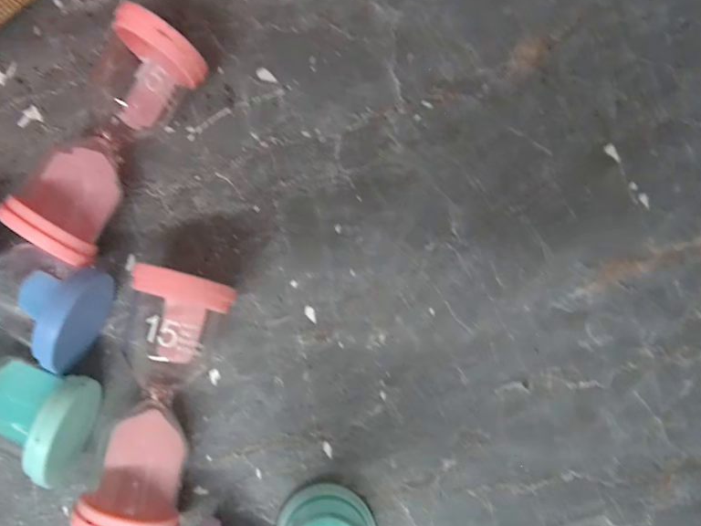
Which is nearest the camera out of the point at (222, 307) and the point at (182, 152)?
the point at (222, 307)
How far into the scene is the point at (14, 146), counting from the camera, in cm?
about 28.3 centimeters
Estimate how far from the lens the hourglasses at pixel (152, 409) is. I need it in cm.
about 25.4 centimeters
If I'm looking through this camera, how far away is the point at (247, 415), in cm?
about 27.4 centimeters
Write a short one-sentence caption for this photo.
Colourful sand timers lie on a dark, marbled grey surface.
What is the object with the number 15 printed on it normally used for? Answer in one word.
Timing
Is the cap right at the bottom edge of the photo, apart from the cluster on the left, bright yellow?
No, it's green.
